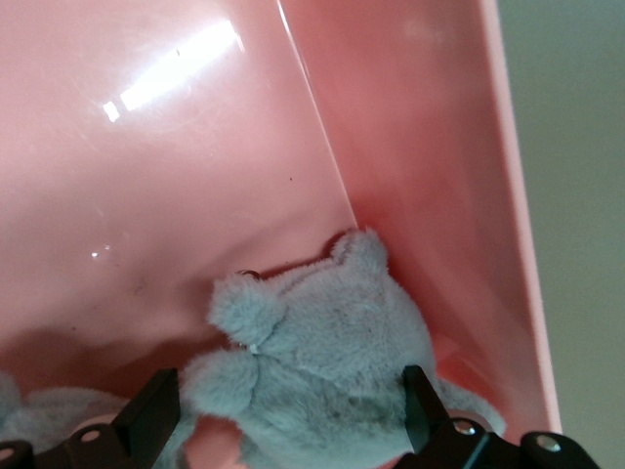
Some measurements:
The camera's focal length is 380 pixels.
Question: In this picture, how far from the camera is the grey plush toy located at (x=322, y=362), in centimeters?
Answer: About 13.9 centimeters from the camera.

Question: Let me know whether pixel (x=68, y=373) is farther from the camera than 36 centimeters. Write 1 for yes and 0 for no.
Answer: 0

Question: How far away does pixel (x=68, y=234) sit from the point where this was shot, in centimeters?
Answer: 14.7 centimeters or so.

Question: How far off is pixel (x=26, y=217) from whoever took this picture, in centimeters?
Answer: It's about 14.1 centimeters away.

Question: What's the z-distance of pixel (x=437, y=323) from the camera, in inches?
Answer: Depth: 6.3 inches.

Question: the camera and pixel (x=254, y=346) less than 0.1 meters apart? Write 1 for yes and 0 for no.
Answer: 0

